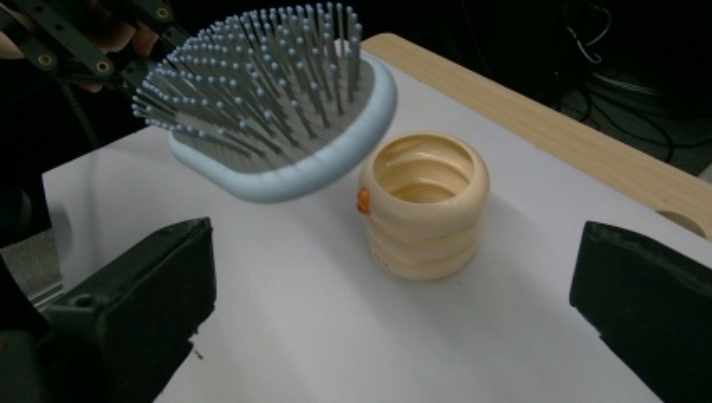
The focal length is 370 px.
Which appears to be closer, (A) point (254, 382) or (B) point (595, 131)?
(A) point (254, 382)

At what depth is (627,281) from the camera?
0.07 metres

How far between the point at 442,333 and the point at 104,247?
1.208 feet

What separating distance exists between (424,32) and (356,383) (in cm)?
150.9

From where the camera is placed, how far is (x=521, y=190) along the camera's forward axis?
38.1cm

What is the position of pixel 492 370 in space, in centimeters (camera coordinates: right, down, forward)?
(10.4, 12.8, 27.5)

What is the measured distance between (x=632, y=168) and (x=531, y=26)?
1094mm

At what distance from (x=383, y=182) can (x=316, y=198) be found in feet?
0.40

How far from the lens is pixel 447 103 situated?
49.2 centimetres

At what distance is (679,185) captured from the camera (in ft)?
1.27

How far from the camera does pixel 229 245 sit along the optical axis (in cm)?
38.2

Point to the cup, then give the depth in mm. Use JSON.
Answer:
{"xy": [424, 205], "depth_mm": 257}

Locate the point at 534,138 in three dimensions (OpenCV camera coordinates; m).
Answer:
(0.226, -0.079, 0.459)

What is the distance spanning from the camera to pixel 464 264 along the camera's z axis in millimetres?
323

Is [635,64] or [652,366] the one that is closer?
[652,366]

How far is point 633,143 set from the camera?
1.32 meters

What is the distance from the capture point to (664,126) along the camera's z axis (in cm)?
135.4

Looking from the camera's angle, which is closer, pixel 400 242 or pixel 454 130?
pixel 400 242
